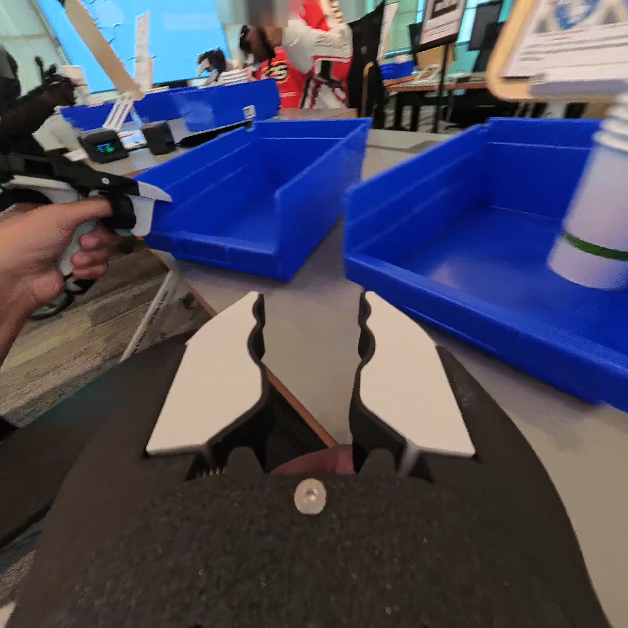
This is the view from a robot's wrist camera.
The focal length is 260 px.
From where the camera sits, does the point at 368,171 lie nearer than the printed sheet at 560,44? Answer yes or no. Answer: No
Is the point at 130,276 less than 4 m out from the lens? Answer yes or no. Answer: Yes
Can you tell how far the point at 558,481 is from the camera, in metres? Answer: Roughly 0.144 m
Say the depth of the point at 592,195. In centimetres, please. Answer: Roughly 21.2 cm
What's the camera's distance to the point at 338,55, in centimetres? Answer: Roughly 93.3 cm
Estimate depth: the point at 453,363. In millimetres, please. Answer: Roughly 84 mm
